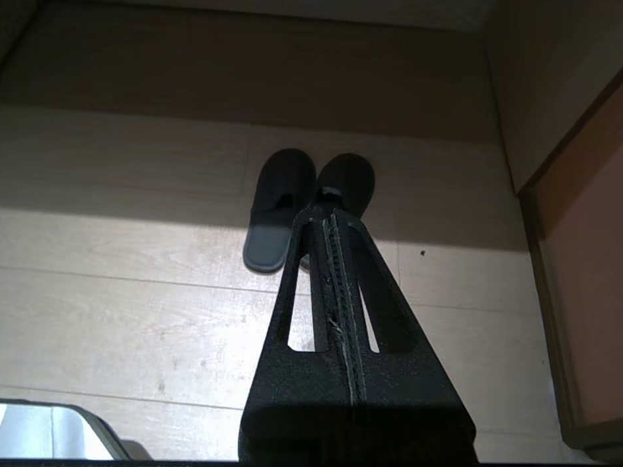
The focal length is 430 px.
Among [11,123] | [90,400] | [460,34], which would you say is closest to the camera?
[90,400]

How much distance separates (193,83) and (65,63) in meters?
0.319

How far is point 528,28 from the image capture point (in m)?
0.878

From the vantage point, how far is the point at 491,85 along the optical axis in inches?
40.58

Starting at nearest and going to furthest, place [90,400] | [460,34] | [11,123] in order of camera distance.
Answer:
1. [90,400]
2. [11,123]
3. [460,34]

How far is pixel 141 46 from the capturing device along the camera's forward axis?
103.3 centimetres

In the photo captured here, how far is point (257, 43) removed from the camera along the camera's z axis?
41.75 inches

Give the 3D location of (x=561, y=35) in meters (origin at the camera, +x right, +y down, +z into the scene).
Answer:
(0.437, -0.345, 0.759)

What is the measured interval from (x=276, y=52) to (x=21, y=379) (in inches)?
34.11

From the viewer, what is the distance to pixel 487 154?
92.7cm

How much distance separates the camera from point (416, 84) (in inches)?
40.07

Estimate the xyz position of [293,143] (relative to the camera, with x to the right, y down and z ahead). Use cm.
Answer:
(-4.0, -19.4, 91.6)

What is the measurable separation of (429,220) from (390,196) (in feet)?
0.294

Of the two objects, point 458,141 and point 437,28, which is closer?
point 458,141

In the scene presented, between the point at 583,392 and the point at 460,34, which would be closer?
the point at 583,392

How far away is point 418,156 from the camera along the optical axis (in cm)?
91.5

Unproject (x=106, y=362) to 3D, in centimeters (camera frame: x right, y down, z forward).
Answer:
(-32.9, 20.8, 67.2)

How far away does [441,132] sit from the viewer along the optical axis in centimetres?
95.2

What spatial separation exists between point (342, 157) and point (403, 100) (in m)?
0.238

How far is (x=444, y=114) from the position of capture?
978 millimetres

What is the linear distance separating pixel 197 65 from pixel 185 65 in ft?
0.090

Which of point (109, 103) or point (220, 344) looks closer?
point (220, 344)

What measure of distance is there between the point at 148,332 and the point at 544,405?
64.9cm
